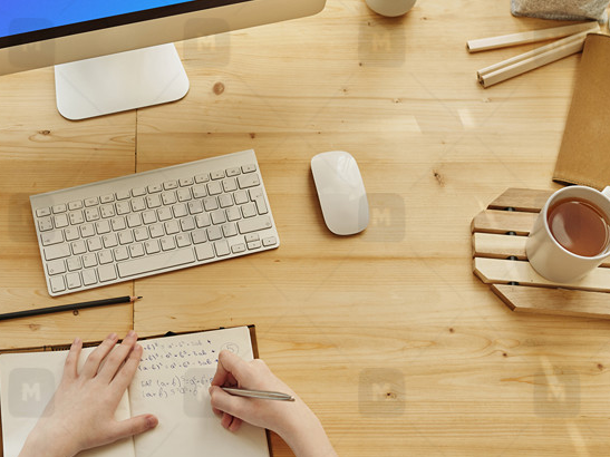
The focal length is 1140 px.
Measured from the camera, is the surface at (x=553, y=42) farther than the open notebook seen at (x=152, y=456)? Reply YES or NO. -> YES
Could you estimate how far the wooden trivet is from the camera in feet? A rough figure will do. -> 4
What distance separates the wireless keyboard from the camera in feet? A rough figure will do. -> 4
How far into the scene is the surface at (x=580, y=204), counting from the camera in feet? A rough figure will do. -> 4
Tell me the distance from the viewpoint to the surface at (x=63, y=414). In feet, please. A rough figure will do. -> 4
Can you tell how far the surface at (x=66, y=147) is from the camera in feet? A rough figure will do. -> 5
